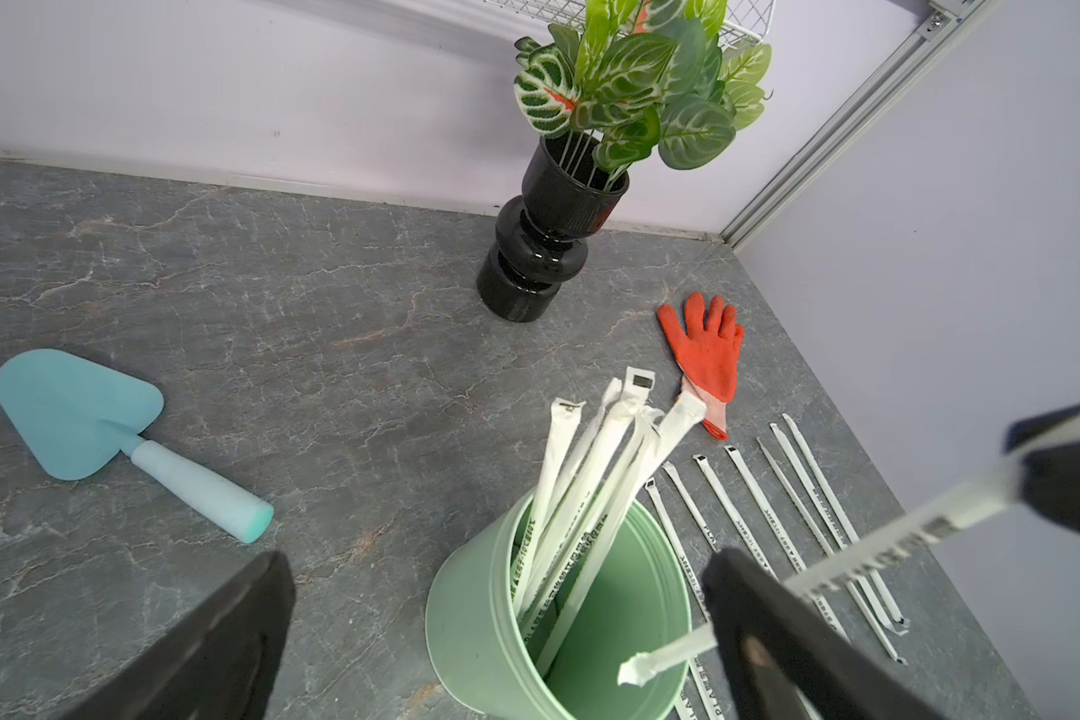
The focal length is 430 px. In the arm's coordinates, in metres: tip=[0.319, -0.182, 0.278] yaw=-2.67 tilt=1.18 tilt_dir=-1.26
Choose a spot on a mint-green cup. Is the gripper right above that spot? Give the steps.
Mint-green cup: pixel (636, 606)
Going straight down, the gripper lands at: (349, 664)
Offset right in the picture ≈ 0.142 m
Offset up in the picture ≈ 0.021 m
Picture right, in the arm's axes = (cos(yaw), sin(yaw)) = (cos(-2.67), sin(-2.67)) = (-0.891, -0.454)
Picture up, in the arm's axes = (-sin(yaw), cos(yaw)) = (0.454, -0.891)
Move = offset right × picture right + offset up × picture up = 0.142 × (-0.891, -0.454) + 0.021 × (0.454, -0.891) = (-0.117, -0.083) m
New position = tip + move = (0.319, -0.182) + (-0.117, -0.083) = (0.202, -0.265) m
Length of the move = √((-0.117)² + (-0.083)²) = 0.143 m
Lined up (within 0.02 m)? 0.143 ≥ 0.02, so no
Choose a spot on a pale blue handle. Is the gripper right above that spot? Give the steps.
Pale blue handle: pixel (214, 498)
Going straight down, the gripper lands at: (349, 664)
Offset right in the picture ≈ -0.106 m
Offset up in the picture ≈ 0.079 m
Picture right, in the arm's axes = (cos(yaw), sin(yaw)) = (cos(-2.67), sin(-2.67)) = (-0.891, -0.454)
Picture up, in the arm's axes = (-sin(yaw), cos(yaw)) = (0.454, -0.891)
Move = offset right × picture right + offset up × picture up = -0.106 × (-0.891, -0.454) + 0.079 × (0.454, -0.891) = (0.130, -0.022) m
New position = tip + move = (0.319, -0.182) + (0.130, -0.022) = (0.449, -0.204) m
Length of the move = √(0.130² + (-0.022)²) = 0.132 m
Lined up (within 0.02 m)? 0.132 ≥ 0.02, so no
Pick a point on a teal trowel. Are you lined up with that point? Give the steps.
Teal trowel: pixel (78, 410)
Going straight down, the gripper lands at: (349, 664)
Offset right in the picture ≈ -0.213 m
Offset up in the picture ≈ 0.130 m
Picture right, in the arm's axes = (cos(yaw), sin(yaw)) = (cos(-2.67), sin(-2.67)) = (-0.891, -0.454)
Picture up, in the arm's axes = (-sin(yaw), cos(yaw)) = (0.454, -0.891)
Move = offset right × picture right + offset up × picture up = -0.213 × (-0.891, -0.454) + 0.130 × (0.454, -0.891) = (0.249, -0.019) m
New position = tip + move = (0.319, -0.182) + (0.249, -0.019) = (0.568, -0.201) m
Length of the move = √(0.249² + (-0.019)²) = 0.250 m
Lined up (within 0.02 m)? 0.250 ≥ 0.02, so no
